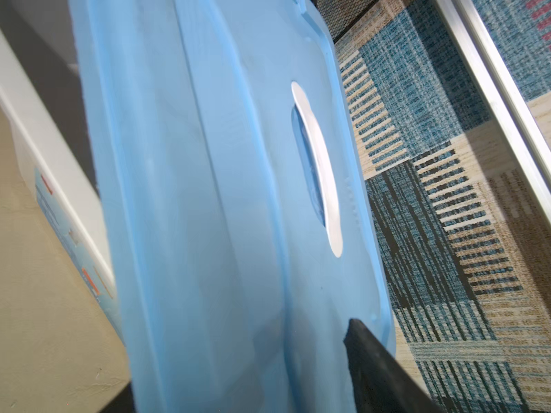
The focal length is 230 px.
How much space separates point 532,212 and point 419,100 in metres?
0.227

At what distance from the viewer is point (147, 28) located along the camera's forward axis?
6.5 cm

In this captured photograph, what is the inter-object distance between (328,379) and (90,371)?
227 mm

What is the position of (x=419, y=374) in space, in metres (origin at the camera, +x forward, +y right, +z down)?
(0.484, 0.295, 0.323)

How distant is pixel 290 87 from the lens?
0.147 metres

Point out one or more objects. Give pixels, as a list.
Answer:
- lid (213, 214)

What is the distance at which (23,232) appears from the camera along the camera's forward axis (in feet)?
0.694

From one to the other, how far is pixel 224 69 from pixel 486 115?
1.425 feet

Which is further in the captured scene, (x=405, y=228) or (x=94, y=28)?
(x=405, y=228)

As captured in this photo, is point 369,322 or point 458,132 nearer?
point 369,322

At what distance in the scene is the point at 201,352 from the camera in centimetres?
5.9

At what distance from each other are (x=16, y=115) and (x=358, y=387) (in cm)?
17.6

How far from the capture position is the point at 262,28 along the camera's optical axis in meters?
0.129

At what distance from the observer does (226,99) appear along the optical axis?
92mm

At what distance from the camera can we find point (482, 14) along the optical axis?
1.087 feet

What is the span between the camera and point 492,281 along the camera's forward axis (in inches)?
15.35

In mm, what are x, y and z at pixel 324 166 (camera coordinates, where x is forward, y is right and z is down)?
(162, 34, -26)

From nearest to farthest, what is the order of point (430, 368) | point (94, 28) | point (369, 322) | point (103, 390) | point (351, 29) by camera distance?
point (94, 28)
point (369, 322)
point (103, 390)
point (351, 29)
point (430, 368)
